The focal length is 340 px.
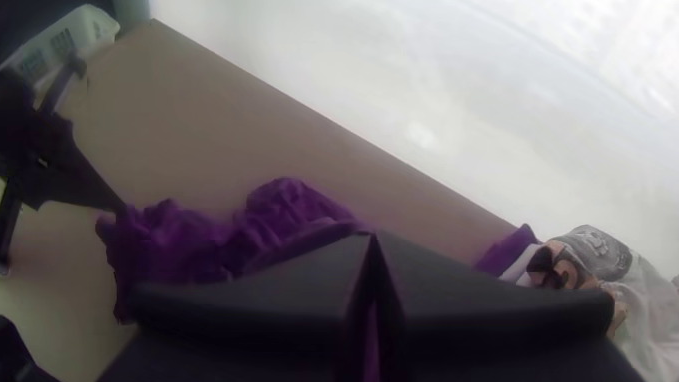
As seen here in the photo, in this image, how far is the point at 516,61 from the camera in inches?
22.00

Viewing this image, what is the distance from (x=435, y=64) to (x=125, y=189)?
0.635 metres

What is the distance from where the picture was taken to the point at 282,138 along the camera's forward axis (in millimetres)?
577

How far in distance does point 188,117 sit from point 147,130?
0.084m

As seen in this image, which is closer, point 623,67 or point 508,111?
point 623,67

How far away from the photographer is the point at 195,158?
53.7cm

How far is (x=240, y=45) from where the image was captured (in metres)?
0.926

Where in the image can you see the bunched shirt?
(186, 245)

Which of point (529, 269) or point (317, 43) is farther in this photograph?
point (317, 43)

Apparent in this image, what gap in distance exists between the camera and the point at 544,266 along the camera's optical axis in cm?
31.4

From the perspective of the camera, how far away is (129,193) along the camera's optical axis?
19.19 inches

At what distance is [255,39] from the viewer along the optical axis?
0.879 m

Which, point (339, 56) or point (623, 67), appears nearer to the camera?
point (623, 67)

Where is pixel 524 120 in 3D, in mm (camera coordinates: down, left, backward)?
(-138, -378, -622)

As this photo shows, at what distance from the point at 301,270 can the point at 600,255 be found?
413 mm

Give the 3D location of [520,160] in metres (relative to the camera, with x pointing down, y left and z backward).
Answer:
(-0.061, -0.398, -0.687)

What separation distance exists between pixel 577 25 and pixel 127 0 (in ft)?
5.485

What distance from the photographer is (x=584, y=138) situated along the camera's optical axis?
56.6 cm
